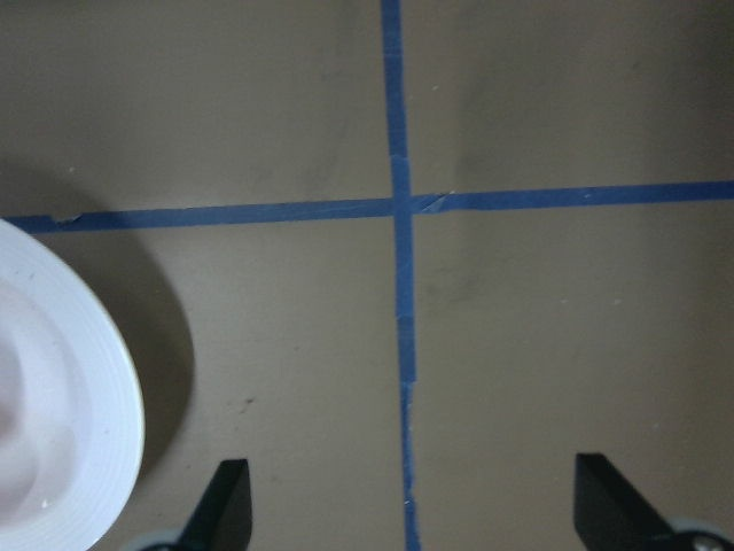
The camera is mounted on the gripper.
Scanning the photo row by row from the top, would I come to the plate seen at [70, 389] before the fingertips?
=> yes
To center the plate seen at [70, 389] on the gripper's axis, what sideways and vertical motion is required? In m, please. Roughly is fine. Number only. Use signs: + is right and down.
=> (-0.18, 0.02)
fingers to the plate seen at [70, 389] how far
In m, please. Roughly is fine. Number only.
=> 0.23
